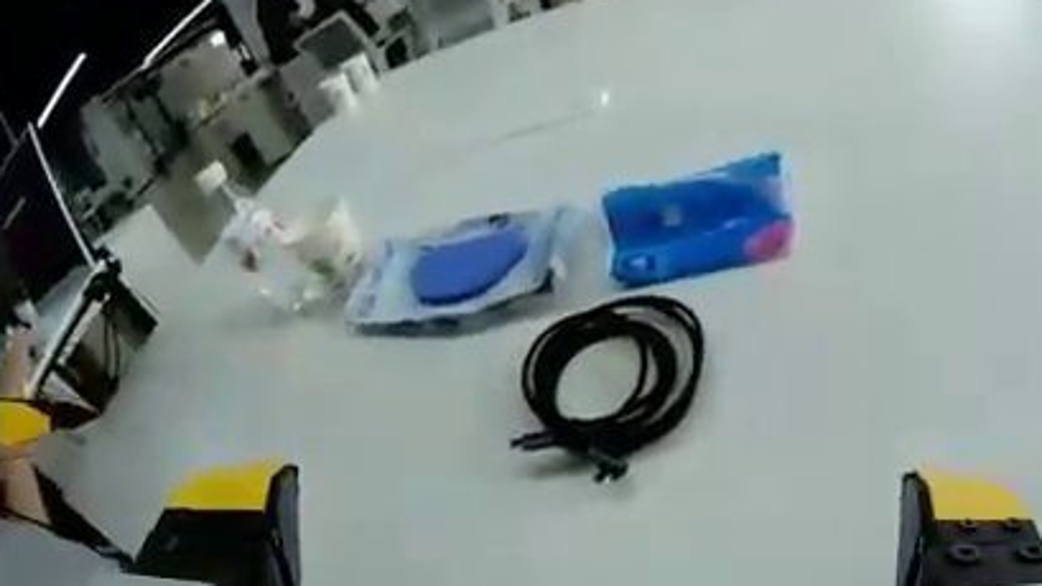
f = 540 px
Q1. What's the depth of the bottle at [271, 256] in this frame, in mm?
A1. Approximately 472 millimetres

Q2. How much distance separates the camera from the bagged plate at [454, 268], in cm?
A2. Approximately 43.5 centimetres

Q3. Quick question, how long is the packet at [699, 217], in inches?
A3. Approximately 5.0 inches

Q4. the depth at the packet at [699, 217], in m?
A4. Approximately 0.372 metres

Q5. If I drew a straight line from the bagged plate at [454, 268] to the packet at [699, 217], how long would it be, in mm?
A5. Approximately 202 millimetres

